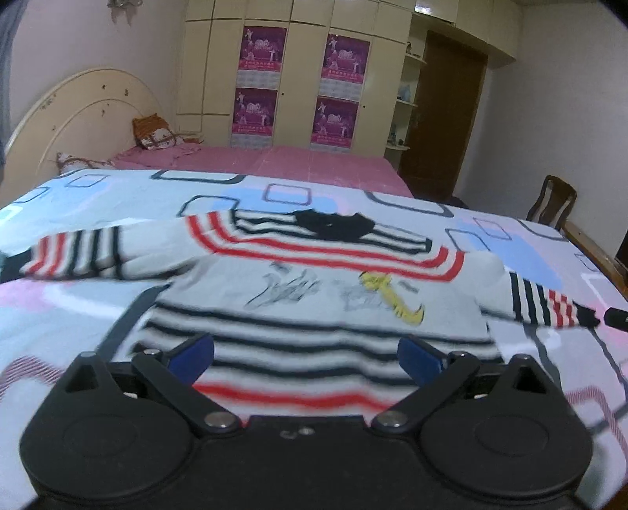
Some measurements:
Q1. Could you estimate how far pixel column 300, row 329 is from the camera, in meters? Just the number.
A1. 0.313

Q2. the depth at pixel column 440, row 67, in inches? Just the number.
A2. 92.8

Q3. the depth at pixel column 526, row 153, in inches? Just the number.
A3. 79.1

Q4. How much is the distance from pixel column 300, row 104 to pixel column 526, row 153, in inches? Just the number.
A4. 84.4

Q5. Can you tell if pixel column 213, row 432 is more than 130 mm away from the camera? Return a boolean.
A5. False

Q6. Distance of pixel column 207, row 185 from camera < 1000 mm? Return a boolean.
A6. True

